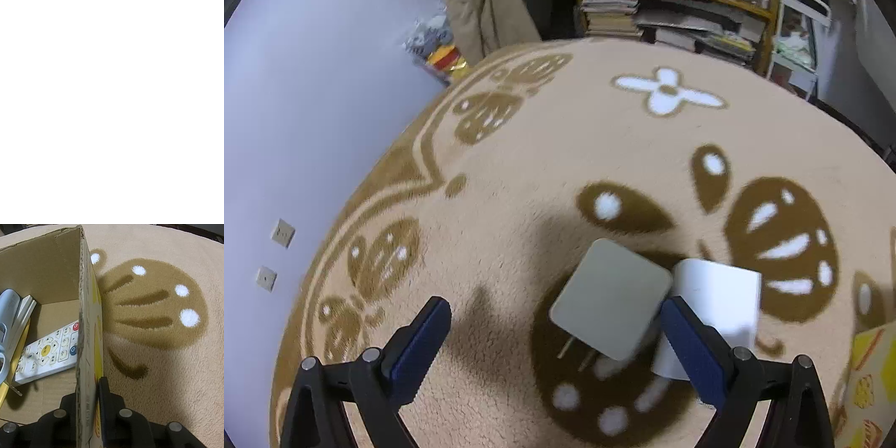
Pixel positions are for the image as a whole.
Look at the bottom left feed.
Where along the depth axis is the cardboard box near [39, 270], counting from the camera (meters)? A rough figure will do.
Depth: 0.16 m.
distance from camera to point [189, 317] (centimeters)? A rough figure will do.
Somewhere near 19 cm.
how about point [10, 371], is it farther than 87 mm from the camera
yes
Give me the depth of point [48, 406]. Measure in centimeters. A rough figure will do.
Point [48, 406] sits about 16 cm away.
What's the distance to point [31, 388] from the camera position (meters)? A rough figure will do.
That's 0.17 m.
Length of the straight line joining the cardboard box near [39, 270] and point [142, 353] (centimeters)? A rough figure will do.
Approximately 15 cm.
